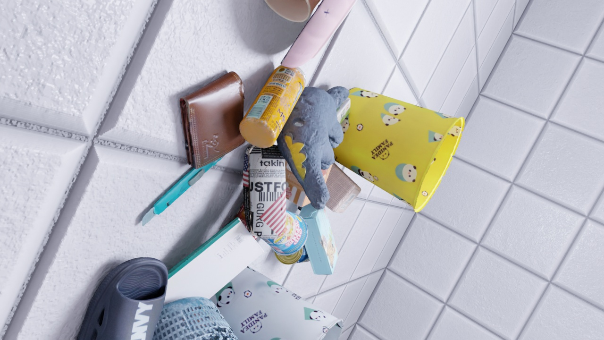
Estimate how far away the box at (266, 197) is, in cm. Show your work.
Edges: (263, 148), (265, 238)
Actual span across the view: about 15.8 cm
Apparent span = sqrt((265 - 263)^2 + (238 - 148)^2) = 90 px
Focal length: about 430 px
Distance = focal length * actual span / apparent span = 430 * 15.8 / 90 = 75.5 cm
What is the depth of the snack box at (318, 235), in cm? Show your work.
Edges: (310, 203), (328, 275)
Actual span across the view: about 17.8 cm
Apparent span = sqrt((328 - 310)^2 + (275 - 203)^2) = 74 px
Distance = focal length * actual span / apparent span = 430 * 17.8 / 74 = 103.4 cm
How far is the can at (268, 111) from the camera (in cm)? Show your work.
Edges: (293, 67), (251, 145)
Actual span across the view: about 13.6 cm
Apparent span = sqrt((293 - 251)^2 + (145 - 67)^2) = 89 px
Distance = focal length * actual span / apparent span = 430 * 13.6 / 89 = 65.7 cm
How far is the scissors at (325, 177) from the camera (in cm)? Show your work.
Edges: (331, 164), (298, 206)
Actual span across the view: about 13.6 cm
Apparent span = sqrt((331 - 298)^2 + (206 - 164)^2) = 53 px
Distance = focal length * actual span / apparent span = 430 * 13.6 / 53 = 110.3 cm
